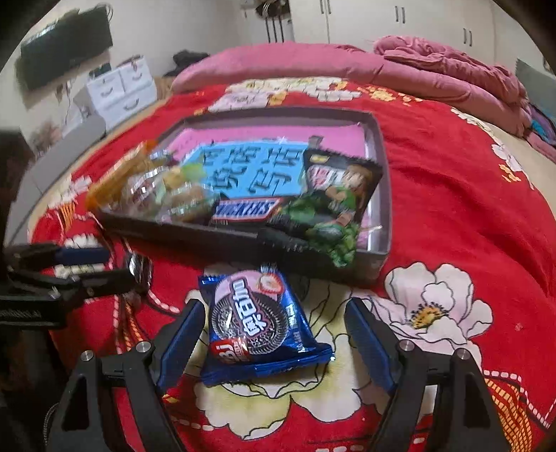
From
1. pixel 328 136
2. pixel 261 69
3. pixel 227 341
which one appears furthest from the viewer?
pixel 261 69

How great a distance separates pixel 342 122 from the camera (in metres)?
0.26

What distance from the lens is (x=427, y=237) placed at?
0.460 feet

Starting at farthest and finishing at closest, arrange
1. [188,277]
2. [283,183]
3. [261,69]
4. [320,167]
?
[261,69] → [283,183] → [188,277] → [320,167]

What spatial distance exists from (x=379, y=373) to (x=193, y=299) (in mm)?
98

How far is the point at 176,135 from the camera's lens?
31.3 cm

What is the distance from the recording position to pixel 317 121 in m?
0.27

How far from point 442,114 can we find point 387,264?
0.38m

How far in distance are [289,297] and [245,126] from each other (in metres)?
0.28

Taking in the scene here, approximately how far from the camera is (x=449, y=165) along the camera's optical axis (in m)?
0.19

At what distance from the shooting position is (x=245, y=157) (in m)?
0.24

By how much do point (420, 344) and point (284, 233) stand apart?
0.323ft

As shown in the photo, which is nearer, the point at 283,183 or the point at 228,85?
the point at 283,183

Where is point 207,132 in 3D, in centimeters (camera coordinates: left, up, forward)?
(11.2, 15.1, 31.4)

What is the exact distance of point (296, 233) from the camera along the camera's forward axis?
0.358 feet

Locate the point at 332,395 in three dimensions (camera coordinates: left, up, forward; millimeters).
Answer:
(-28, -84, 82)

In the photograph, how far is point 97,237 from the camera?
0.19 m

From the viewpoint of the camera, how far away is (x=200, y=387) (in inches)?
3.66

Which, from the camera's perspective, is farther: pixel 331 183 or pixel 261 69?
pixel 261 69

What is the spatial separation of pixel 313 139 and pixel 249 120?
0.11 metres

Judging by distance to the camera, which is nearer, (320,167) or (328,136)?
(320,167)

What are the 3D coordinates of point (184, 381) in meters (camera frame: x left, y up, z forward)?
(0.056, -0.090, 0.095)

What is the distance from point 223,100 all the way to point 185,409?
1.686 ft
